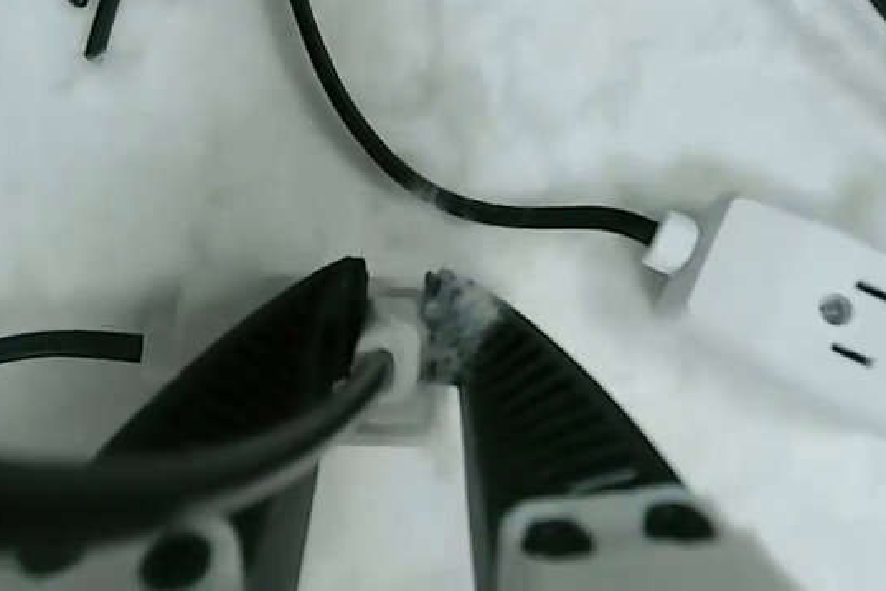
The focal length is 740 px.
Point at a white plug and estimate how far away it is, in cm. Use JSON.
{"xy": [840, 317], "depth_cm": 12.9}
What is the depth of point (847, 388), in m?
0.123
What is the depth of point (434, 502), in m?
0.140
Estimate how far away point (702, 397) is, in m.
0.143
